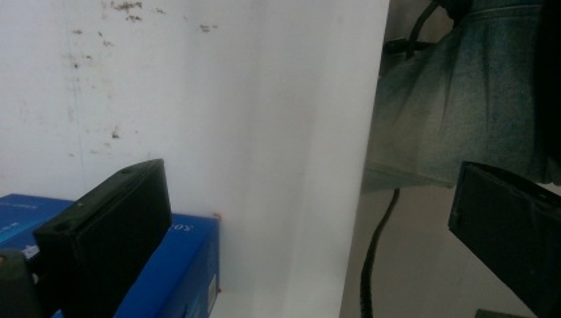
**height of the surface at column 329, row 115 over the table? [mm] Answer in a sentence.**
It's 0 mm up.

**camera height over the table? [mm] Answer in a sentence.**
It's 283 mm up.

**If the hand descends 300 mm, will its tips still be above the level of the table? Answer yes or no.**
no

